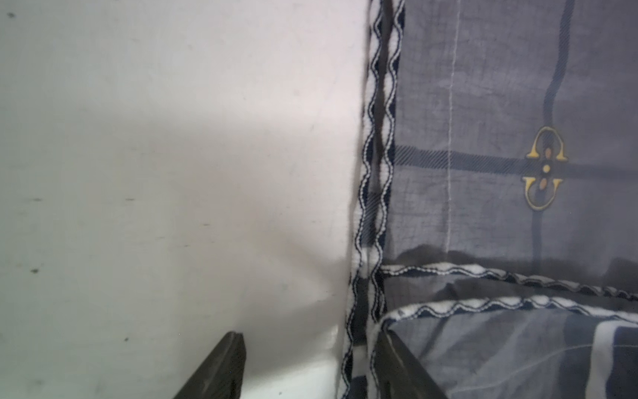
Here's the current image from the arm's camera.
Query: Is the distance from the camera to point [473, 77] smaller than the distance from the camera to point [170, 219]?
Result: no
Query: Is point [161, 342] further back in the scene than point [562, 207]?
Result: no
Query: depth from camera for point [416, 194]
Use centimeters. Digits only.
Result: 10.8
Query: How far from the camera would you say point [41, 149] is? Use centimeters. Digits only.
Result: 7.4
